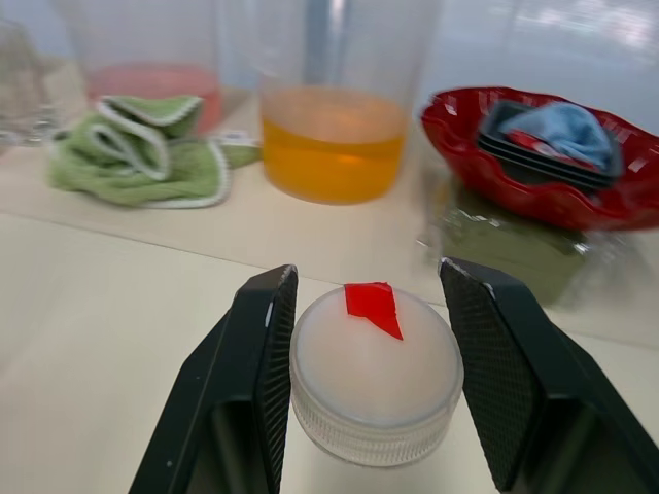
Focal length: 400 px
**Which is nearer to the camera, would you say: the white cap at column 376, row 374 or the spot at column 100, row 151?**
white cap at column 376, row 374

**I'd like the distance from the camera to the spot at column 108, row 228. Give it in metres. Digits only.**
0.359

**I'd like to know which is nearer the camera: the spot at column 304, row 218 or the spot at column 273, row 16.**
spot at column 273, row 16

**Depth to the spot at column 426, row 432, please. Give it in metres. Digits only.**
0.071

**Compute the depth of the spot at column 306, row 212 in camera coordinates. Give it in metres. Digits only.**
0.414

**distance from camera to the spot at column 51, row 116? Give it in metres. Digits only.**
0.485

